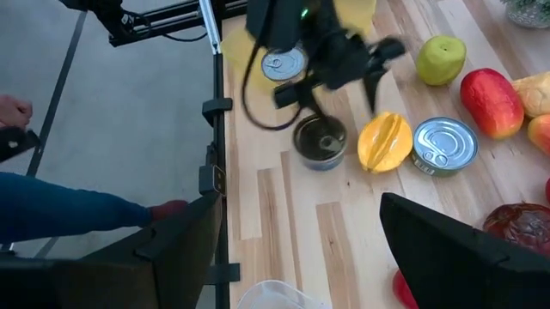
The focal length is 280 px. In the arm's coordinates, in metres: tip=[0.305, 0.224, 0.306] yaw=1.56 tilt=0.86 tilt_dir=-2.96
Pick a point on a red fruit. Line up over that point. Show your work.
Red fruit: pixel (491, 101)
Where the gripper would land: (330, 272)
Offset right in the image: about 0.248 m
Offset up in the image: about 0.220 m
Image right, in the arm's axes = (cos(yaw), sin(yaw)) = (cos(1.56), sin(1.56)) = (0.011, 1.000)
Image up, in the arm's axes = (-sin(yaw), cos(yaw)) = (-1.000, 0.011)
Move = offset right * image right + offset up * image up = 0.248 * (0.011, 1.000) + 0.220 * (-1.000, 0.011) = (-0.217, 0.250) m
Target = tip + move = (0.305, 0.224) + (-0.217, 0.250) = (0.088, 0.474) m
Length of the move = sqrt((-0.217)^2 + 0.250^2) = 0.331 m
Lined up to begin with (within 0.02 m)? 0.331 >= 0.02, so no
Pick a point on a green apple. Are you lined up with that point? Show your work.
Green apple: pixel (442, 56)
Where the gripper would land: (330, 272)
Offset right in the image: about 0.197 m
Offset up in the image: about 0.301 m
Image right, in the arm's axes = (cos(yaw), sin(yaw)) = (cos(1.56), sin(1.56)) = (0.011, 1.000)
Image up, in the arm's axes = (-sin(yaw), cos(yaw)) = (-1.000, 0.011)
Move = offset right * image right + offset up * image up = 0.197 * (0.011, 1.000) + 0.301 * (-1.000, 0.011) = (-0.299, 0.200) m
Target = tip + move = (0.305, 0.224) + (-0.299, 0.200) = (0.006, 0.424) m
Length of the move = sqrt((-0.299)^2 + 0.200^2) = 0.360 m
Lined up (within 0.02 m)? 0.360 >= 0.02, so no
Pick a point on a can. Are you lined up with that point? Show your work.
Can: pixel (443, 153)
Where the gripper would land: (330, 272)
Offset right in the image: about 0.172 m
Offset up in the image: about 0.153 m
Image right, in the arm's axes = (cos(yaw), sin(yaw)) = (cos(1.56), sin(1.56)) = (0.011, 1.000)
Image up, in the arm's axes = (-sin(yaw), cos(yaw)) = (-1.000, 0.011)
Move = offset right * image right + offset up * image up = 0.172 * (0.011, 1.000) + 0.153 * (-1.000, 0.011) = (-0.151, 0.174) m
Target = tip + move = (0.305, 0.224) + (-0.151, 0.174) = (0.154, 0.398) m
Length of the move = sqrt((-0.151)^2 + 0.174^2) = 0.230 m
Lined up (within 0.02 m)? 0.230 >= 0.02, so no
